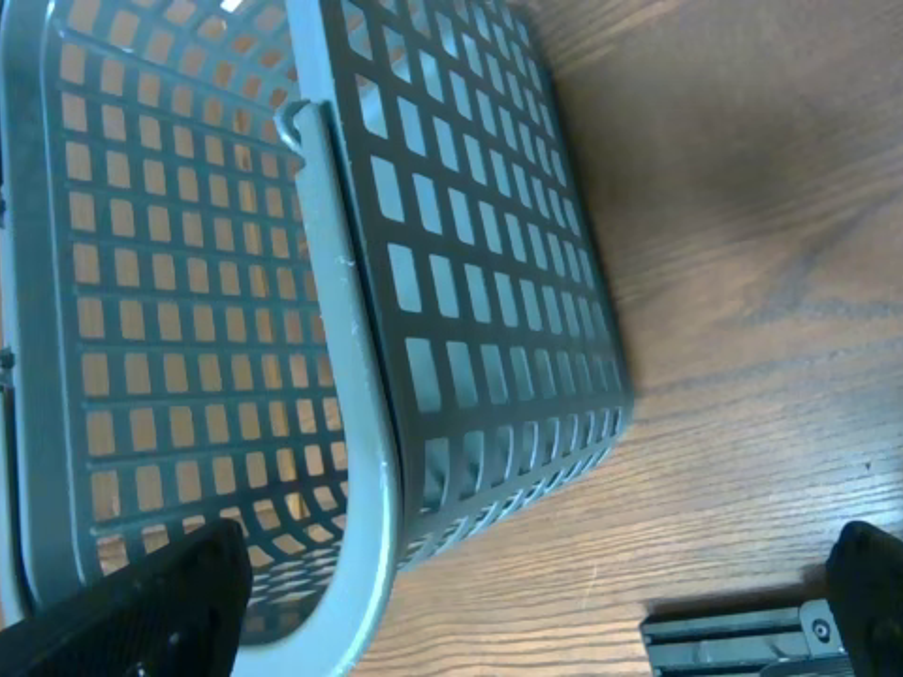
**If the hand keeps moving straight where it points, how far until the fingertips are level with the basket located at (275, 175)? Tell me briefly.**
38.6 cm more.

**Do I correct left or right to get aligned with the basket? Tell me briefly.**
My answer: left.

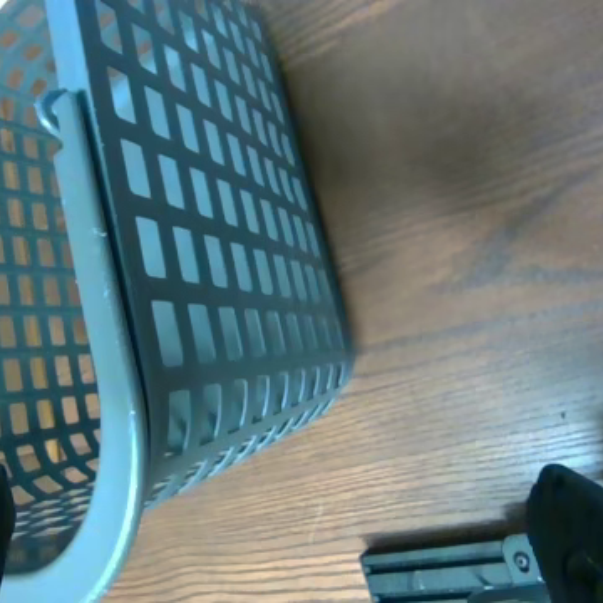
**If the hand keeps moving straight where it points, how far until the fingertips are level with the basket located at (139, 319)? Tell me briefly.**
8.2 cm more.

**Do I correct left or right to get aligned with the basket? Tell me briefly.**
My answer: left.

